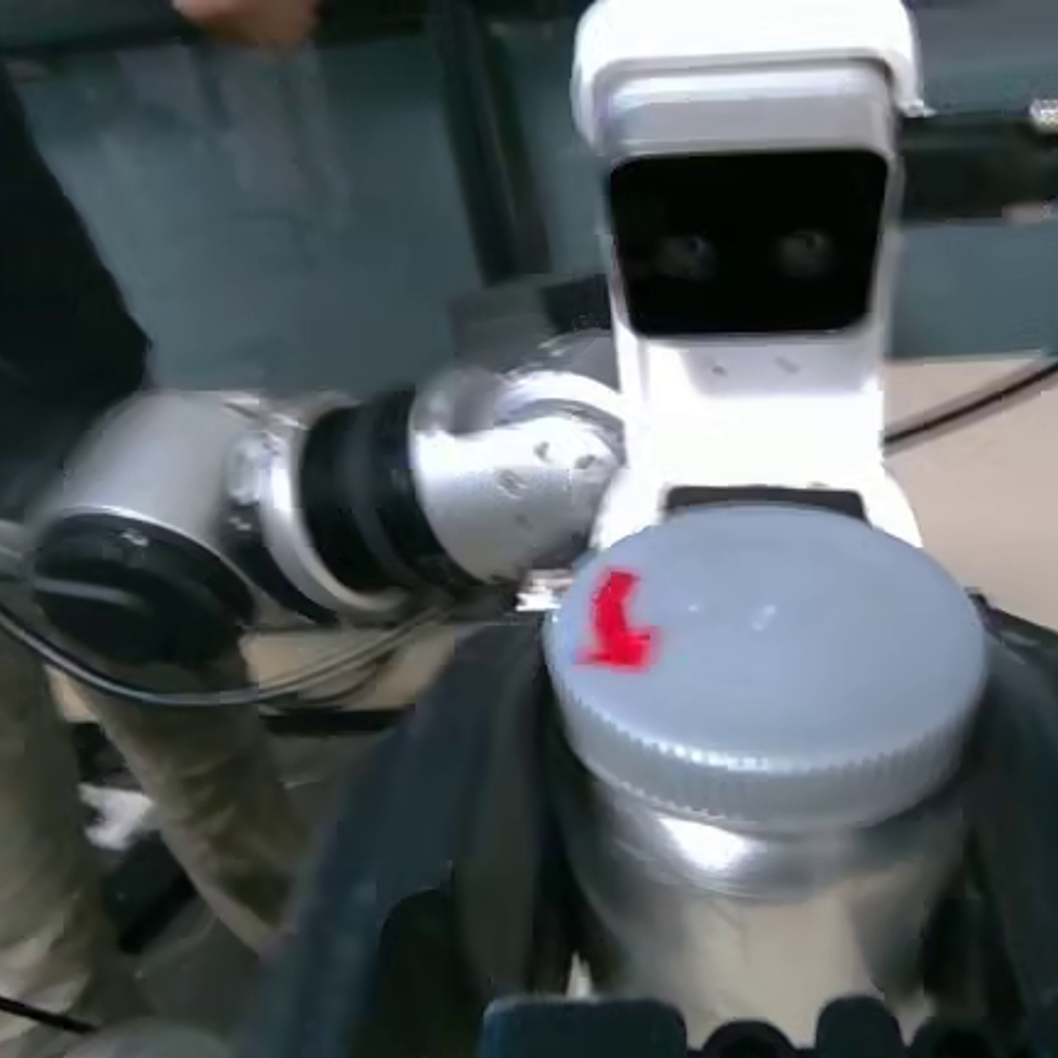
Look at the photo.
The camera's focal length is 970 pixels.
Input: So how far away from us is the cap in this picture?
Output: 107 millimeters
Input: Quick check: width of the cap?
Output: 47 millimeters
